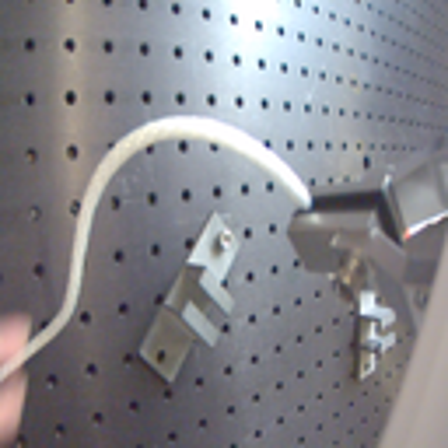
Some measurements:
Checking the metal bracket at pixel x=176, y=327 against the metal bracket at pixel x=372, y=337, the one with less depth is the metal bracket at pixel x=176, y=327.
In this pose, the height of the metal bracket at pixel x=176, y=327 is 28mm.
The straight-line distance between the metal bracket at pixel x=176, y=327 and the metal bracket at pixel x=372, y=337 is 226mm.
